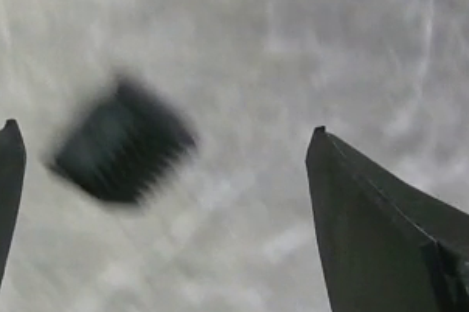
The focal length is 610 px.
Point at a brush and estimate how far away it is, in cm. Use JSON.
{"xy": [126, 143], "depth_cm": 25.9}
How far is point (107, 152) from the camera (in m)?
0.260
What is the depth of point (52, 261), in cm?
28.0
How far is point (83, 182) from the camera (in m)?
0.265
